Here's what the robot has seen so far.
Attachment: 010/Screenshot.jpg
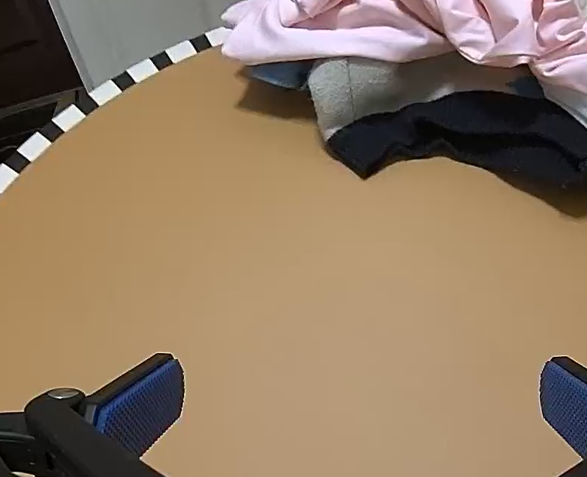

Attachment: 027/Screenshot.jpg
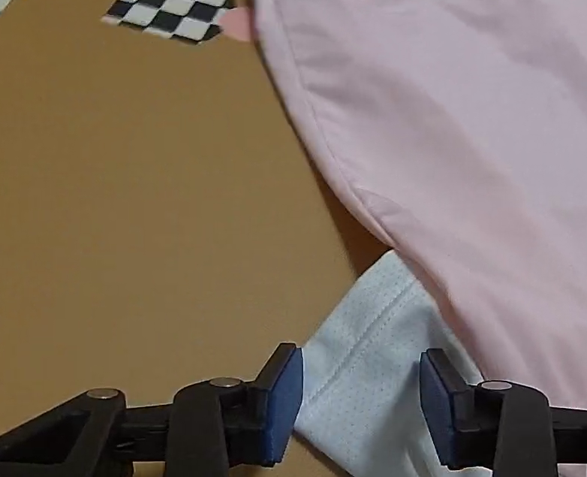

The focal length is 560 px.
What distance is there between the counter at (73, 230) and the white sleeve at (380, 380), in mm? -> approx. 119 millimeters
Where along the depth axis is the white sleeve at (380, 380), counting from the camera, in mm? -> approx. 170 millimeters
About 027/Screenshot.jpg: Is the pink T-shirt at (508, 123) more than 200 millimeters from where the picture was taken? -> yes
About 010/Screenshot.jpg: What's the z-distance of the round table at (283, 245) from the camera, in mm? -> approx. 369 millimeters
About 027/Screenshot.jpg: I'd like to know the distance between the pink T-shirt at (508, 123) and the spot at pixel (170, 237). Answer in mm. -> approx. 173 millimeters
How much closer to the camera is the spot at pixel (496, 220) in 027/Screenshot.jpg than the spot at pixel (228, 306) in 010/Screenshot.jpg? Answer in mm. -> 125 millimeters
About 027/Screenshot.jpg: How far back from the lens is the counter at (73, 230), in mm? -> approx. 193 millimeters
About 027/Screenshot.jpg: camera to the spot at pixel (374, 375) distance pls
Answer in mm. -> approx. 171 millimeters
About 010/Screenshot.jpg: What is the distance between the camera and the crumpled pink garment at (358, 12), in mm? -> approx. 381 millimeters
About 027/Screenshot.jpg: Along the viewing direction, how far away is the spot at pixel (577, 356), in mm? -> approx. 170 millimeters
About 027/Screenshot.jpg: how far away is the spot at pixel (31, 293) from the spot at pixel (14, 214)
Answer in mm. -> approx. 33 millimeters
